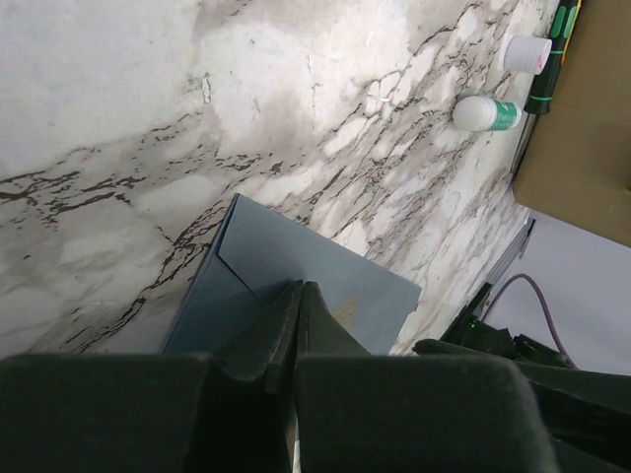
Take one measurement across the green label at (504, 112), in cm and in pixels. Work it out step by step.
Physical size ≈ 1.6 cm
Edge pixels: (502, 129), (506, 102)
Apparent size = √((506 − 502)² + (129 − 102)²) = 27 px
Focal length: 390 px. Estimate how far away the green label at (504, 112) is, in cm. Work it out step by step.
Distance = focal length × physical size ÷ apparent size = 390 × 1.6 ÷ 27 = 23.1 cm
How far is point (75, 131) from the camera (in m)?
0.07
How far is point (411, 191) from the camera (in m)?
0.21
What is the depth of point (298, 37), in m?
0.10
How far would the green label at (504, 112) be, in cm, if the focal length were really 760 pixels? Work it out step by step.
Distance = focal length × physical size ÷ apparent size = 760 × 1.6 ÷ 27 = 45.0 cm
